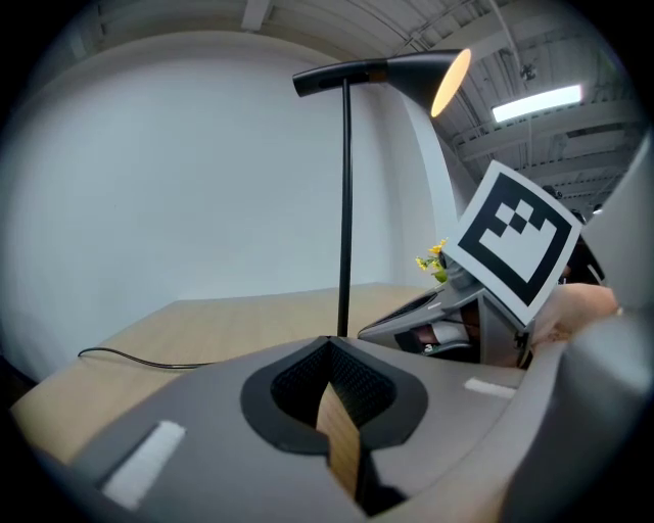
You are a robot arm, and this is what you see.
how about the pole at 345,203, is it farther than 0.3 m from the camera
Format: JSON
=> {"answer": false}
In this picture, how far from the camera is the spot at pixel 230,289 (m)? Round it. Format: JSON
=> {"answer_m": 0.53}
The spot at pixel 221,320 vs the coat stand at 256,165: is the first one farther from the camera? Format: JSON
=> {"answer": null}
